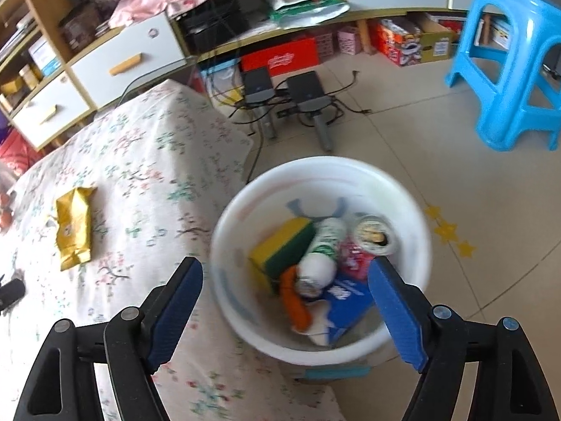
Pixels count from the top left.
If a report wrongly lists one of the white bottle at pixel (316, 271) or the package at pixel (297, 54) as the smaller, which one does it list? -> the package
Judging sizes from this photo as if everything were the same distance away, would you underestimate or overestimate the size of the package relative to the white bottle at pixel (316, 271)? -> underestimate
